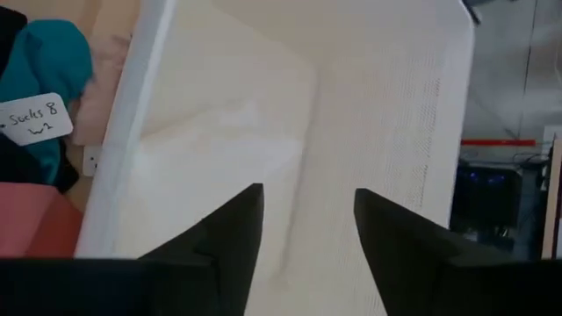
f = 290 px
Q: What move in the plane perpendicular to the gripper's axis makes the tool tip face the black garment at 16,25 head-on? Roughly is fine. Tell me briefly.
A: Roughly 9 inches to the left and 3 inches up.
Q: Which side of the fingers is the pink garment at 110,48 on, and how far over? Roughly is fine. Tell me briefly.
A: From here, 7 inches to the left.
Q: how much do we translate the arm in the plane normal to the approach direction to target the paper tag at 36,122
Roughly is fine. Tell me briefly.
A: Move 8 inches to the left and 0 inches up.
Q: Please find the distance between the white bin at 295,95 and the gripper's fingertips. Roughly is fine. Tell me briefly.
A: About 13 inches.
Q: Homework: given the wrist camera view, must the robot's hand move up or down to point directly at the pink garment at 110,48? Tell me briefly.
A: In the picture, up.
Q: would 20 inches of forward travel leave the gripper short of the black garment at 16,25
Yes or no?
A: No
